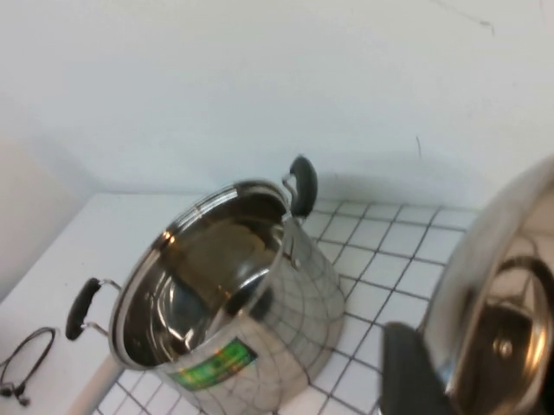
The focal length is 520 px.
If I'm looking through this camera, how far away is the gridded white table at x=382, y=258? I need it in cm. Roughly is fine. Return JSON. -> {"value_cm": 57}
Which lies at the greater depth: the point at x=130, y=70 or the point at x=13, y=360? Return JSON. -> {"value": "point at x=13, y=360"}
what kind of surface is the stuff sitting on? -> It's on a white surface marked with a grid of dark lines.
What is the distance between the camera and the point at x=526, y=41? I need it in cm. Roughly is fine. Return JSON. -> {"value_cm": 35}
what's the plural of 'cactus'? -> Cacti or cactuses
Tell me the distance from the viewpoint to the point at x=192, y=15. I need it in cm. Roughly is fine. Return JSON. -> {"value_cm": 53}
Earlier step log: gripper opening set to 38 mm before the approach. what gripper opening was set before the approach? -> 38 mm
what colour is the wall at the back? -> The wall is white.
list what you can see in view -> There's a steel pot with two dark handles and a green label, a shiny rounded metal object at the right, a dark cable at the left, and a gridded white surface against a wall.
